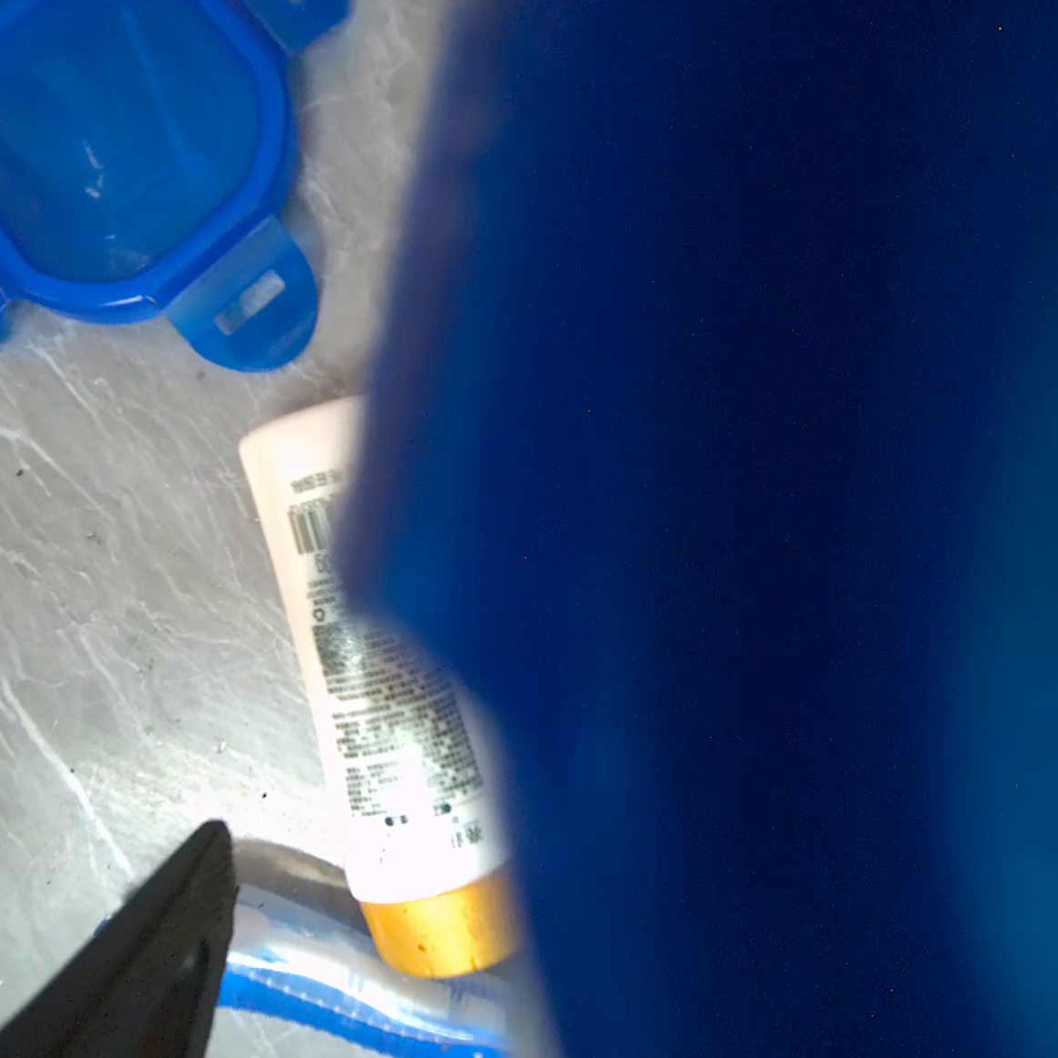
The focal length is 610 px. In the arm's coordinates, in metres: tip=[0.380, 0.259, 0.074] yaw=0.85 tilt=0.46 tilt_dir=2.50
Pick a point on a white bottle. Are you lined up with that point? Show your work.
White bottle: pixel (398, 742)
Spot straight below the gripper: (470, 755)
Offset right in the image ≈ -0.016 m
Offset up in the image ≈ 0.003 m
Image right, in the arm's axes = (cos(yaw), sin(yaw)) = (cos(0.85), sin(0.85)) = (0.660, 0.751)
Image up, in the arm's axes = (-sin(yaw), cos(yaw)) = (-0.751, 0.660)
Move = offset right * image right + offset up * image up = -0.016 * (0.660, 0.751) + 0.003 * (-0.751, 0.660) = (-0.013, -0.010) m
Goal = tip + move = (0.380, 0.259) + (-0.013, -0.010) = (0.367, 0.249) m
Distance to move = sqrt((-0.013)^2 + (-0.010)^2) = 0.016 m
Lined up (within 0.02 m)? 0.016 < 0.02, so yes
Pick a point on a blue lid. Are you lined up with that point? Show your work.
Blue lid: pixel (113, 142)
Spot straight below the gripper: (470, 755)
Offset right in the image ≈ -0.087 m
Offset up in the image ≈ 0.130 m
Image right, in the arm's axes = (cos(yaw), sin(yaw)) = (cos(0.85), sin(0.85)) = (0.660, 0.751)
Image up, in the arm's axes = (-sin(yaw), cos(yaw)) = (-0.751, 0.660)
Move = offset right * image right + offset up * image up = -0.087 * (0.660, 0.751) + 0.130 * (-0.751, 0.660) = (-0.155, 0.020) m
Goal = tip + move = (0.380, 0.259) + (-0.155, 0.020) = (0.225, 0.279) m
Distance to move = sqrt((-0.155)^2 + 0.020^2) = 0.156 m
Lined up (within 0.02 m)? 0.156 >= 0.02, so no
